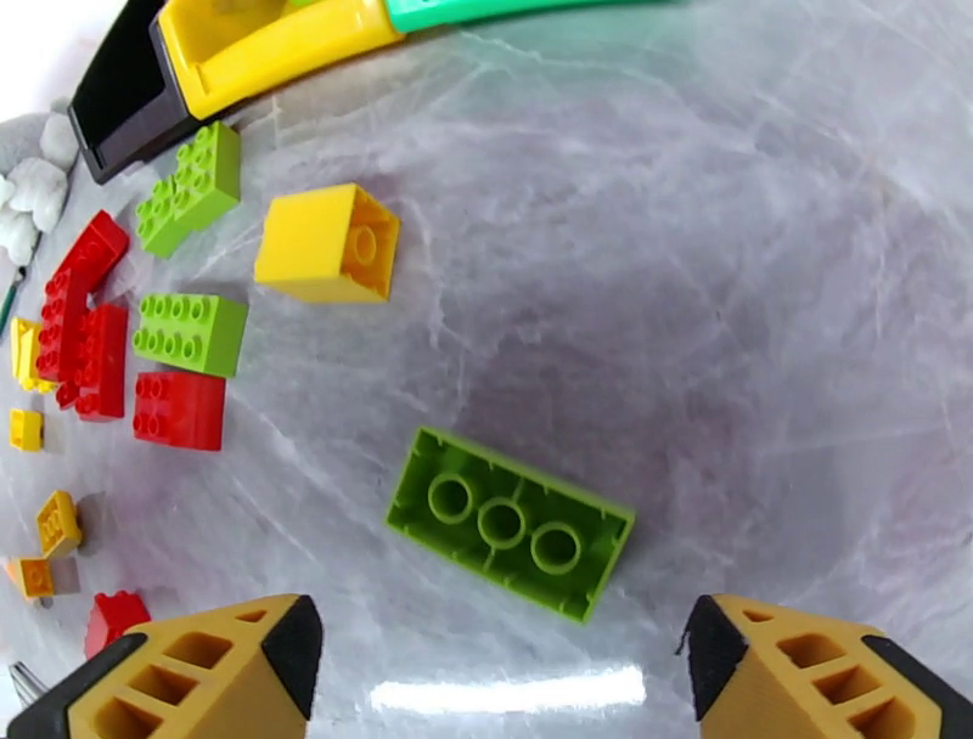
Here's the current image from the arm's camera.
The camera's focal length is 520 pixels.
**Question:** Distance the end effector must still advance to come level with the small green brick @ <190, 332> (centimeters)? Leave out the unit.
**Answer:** 11.5

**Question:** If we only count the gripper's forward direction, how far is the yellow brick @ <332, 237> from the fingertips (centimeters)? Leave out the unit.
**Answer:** 9.6

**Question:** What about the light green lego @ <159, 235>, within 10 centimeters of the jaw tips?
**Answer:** No

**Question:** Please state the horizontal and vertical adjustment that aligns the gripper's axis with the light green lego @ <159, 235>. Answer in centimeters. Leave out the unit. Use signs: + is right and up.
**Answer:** (-17.7, 5.0)

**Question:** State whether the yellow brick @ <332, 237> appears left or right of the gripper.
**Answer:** left

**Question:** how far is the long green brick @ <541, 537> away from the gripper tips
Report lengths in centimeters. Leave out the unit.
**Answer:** 3.9

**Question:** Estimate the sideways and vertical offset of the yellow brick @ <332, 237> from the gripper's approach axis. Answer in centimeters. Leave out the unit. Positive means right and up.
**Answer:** (-5.4, 5.3)

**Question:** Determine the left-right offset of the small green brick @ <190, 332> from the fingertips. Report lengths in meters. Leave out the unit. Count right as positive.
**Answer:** -0.131

